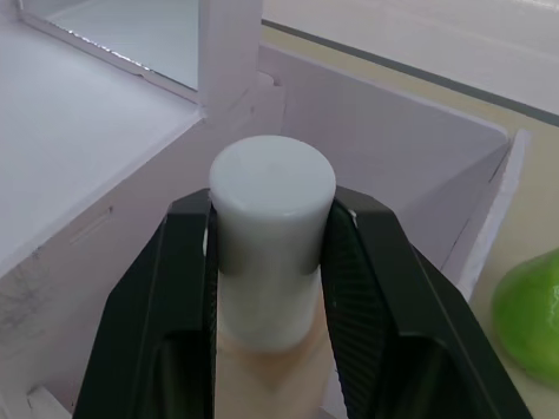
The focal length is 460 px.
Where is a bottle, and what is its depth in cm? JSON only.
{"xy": [271, 231], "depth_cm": 8.2}
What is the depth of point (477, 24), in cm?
58.1
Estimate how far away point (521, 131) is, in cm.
19.3
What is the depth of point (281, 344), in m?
0.102
